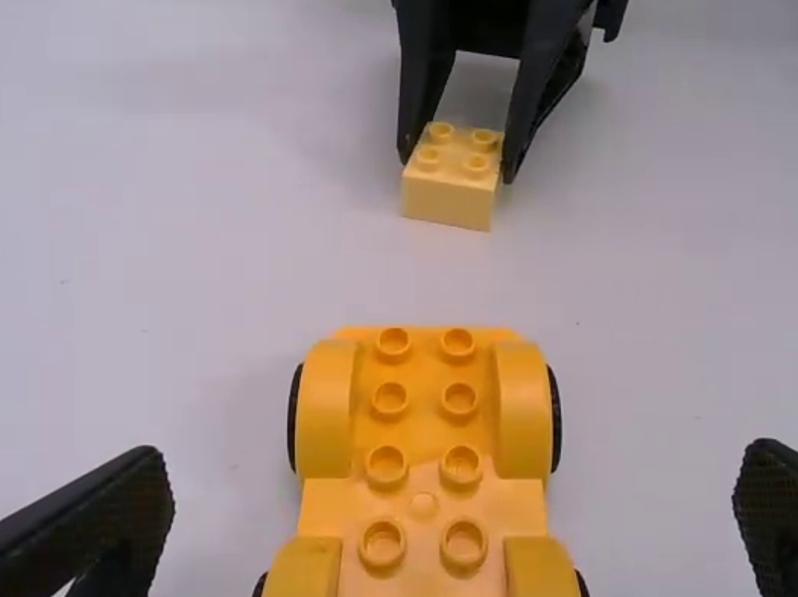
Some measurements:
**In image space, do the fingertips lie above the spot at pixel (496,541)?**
yes

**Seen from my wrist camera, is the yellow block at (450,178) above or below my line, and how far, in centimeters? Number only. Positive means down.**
-0.9

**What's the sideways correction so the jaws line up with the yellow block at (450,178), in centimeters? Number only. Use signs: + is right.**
-0.1

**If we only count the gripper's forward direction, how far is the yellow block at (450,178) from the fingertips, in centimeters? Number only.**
12.3

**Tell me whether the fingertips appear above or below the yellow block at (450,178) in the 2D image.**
below

